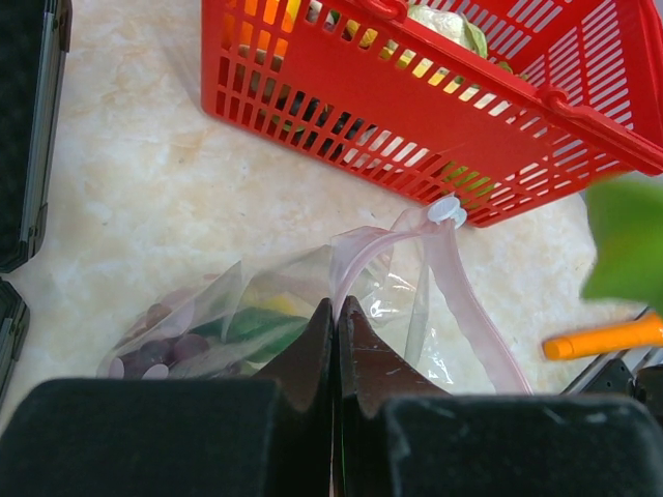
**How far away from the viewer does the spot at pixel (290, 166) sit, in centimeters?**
51.9 cm.

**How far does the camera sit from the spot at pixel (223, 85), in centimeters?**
Looks like 43.7 cm.

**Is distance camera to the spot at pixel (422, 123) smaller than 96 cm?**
Yes.

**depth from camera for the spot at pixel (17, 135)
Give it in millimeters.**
The spot at pixel (17, 135) sits about 315 mm away.

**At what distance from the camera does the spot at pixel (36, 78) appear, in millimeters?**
Estimated at 300 mm.

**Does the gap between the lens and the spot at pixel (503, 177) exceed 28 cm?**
Yes.

